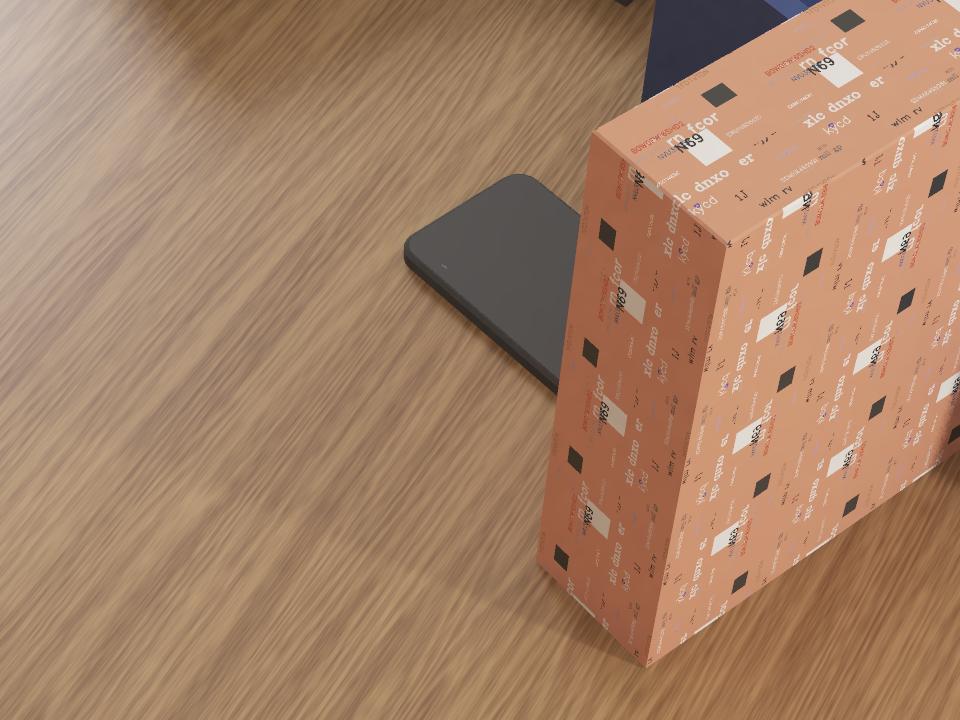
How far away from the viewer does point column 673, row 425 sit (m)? 0.876 metres
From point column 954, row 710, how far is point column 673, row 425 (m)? 0.174 metres
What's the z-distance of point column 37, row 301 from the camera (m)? 1.065 metres
